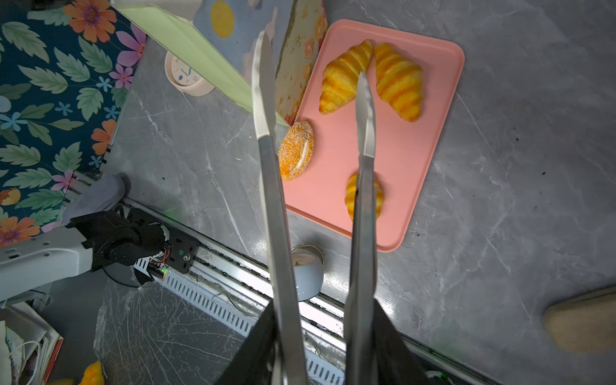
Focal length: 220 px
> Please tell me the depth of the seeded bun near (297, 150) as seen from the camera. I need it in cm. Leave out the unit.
39.4
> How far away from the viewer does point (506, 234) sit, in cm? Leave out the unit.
36.2
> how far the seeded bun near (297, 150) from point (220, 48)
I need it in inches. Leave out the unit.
7.6
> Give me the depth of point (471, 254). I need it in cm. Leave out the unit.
37.0
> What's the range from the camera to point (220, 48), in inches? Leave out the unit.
8.9
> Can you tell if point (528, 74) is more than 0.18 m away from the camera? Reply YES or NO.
YES
